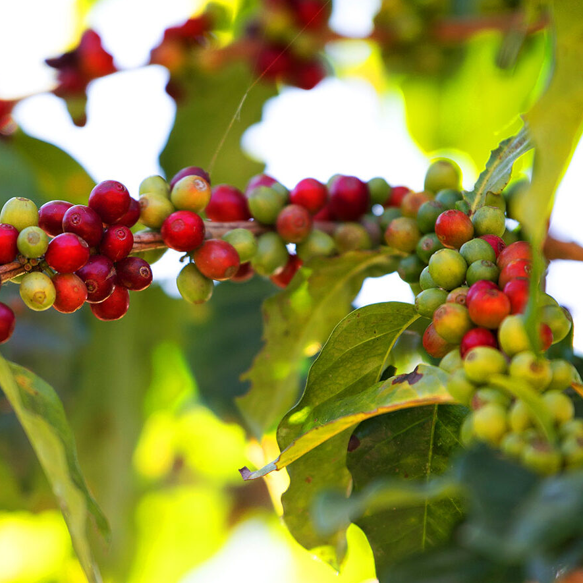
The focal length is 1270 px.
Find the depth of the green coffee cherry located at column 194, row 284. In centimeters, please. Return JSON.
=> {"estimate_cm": 43.2}
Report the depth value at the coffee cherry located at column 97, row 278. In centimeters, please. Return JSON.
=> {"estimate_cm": 40.1}
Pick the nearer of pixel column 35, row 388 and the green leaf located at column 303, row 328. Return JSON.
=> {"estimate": "pixel column 35, row 388"}
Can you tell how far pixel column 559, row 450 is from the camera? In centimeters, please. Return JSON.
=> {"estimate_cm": 32.0}
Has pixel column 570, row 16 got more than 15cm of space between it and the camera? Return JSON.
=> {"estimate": true}
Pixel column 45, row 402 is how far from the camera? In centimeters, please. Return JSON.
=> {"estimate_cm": 38.4}
